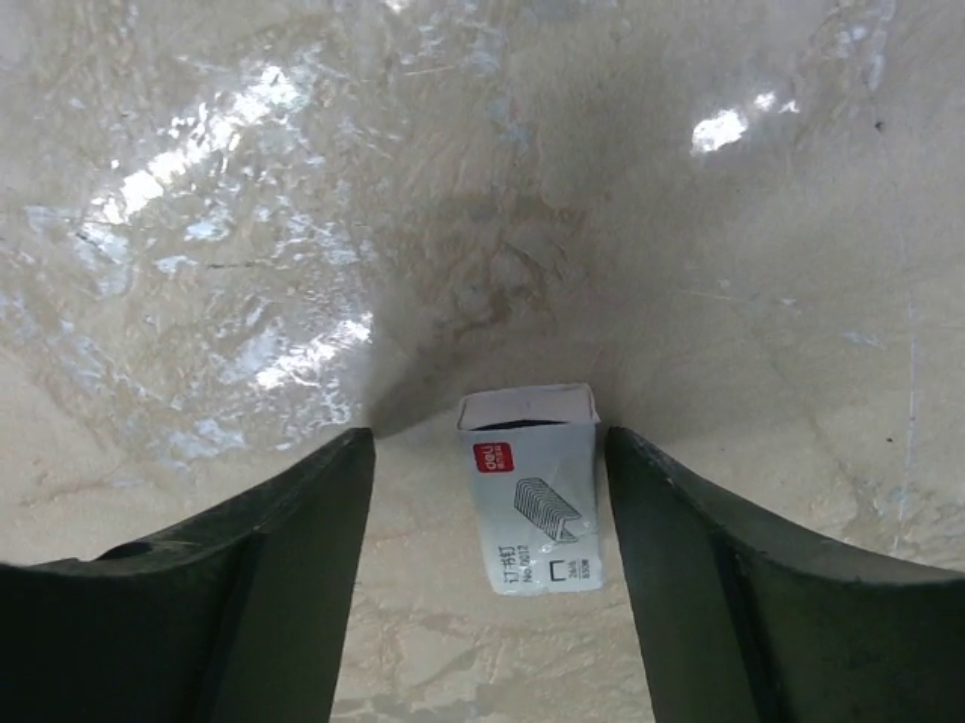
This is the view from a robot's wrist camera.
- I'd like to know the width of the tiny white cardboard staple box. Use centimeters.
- 2.8 cm
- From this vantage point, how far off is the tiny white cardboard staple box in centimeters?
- 12.8 cm
